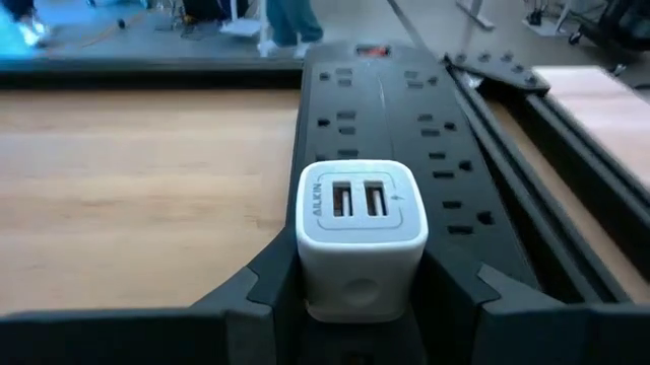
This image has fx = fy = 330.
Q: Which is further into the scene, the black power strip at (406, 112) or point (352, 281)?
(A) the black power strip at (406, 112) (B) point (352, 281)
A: (A) the black power strip at (406, 112)
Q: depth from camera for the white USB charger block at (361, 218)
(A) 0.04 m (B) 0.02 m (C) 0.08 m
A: (C) 0.08 m
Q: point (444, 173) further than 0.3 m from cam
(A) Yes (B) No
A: (B) No
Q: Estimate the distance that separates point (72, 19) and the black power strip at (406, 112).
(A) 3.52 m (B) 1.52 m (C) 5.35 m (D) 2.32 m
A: (A) 3.52 m
